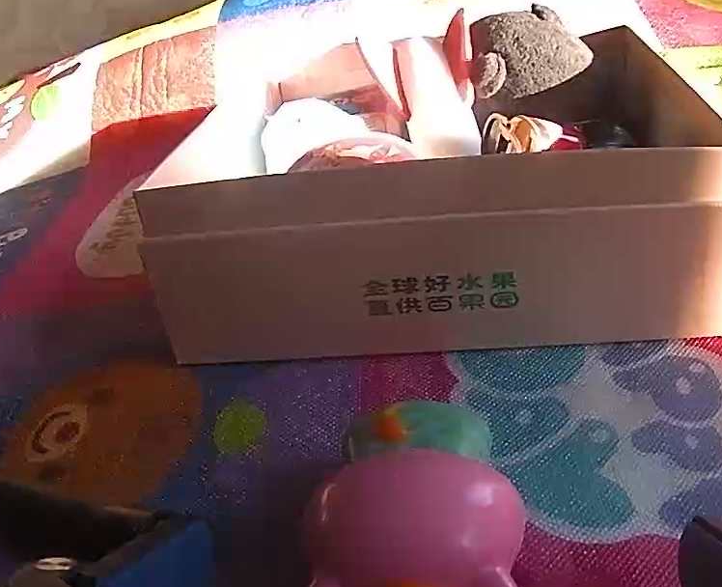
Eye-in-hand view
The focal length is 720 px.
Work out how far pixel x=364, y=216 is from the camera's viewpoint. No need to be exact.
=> Depth: 22 cm.
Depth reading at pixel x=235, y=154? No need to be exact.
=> Maybe 32 cm.
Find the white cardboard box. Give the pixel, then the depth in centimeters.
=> x=447, y=266, 22 cm
